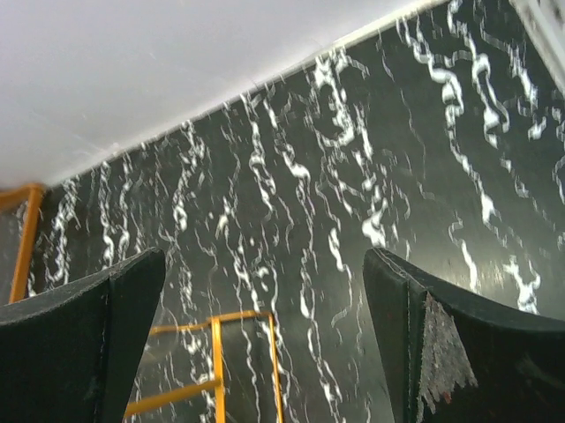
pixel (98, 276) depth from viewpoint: 10.4 centimeters
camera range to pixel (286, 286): 45.9 centimeters
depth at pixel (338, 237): 44.5 centimeters
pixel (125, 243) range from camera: 61.4 centimeters
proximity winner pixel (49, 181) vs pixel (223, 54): Pixel (223, 54)
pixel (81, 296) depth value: 8.8 centimeters
